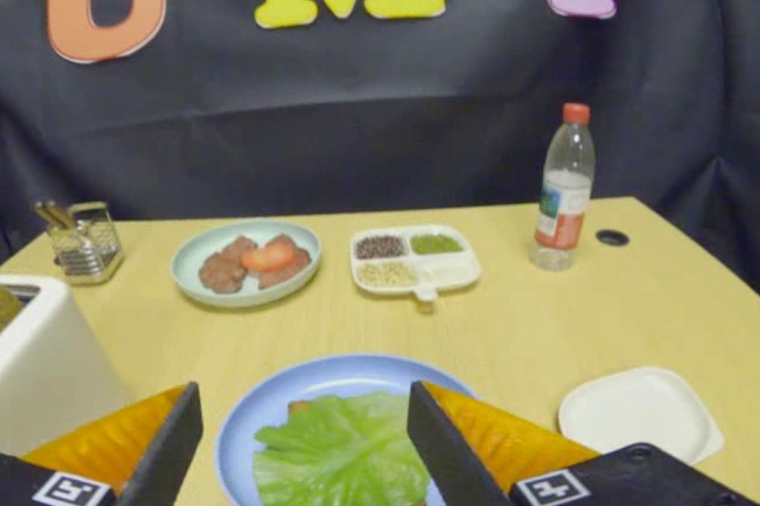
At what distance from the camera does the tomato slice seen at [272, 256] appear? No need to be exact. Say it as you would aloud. fifty-five centimetres
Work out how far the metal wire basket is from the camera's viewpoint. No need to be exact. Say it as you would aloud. fifty-one centimetres
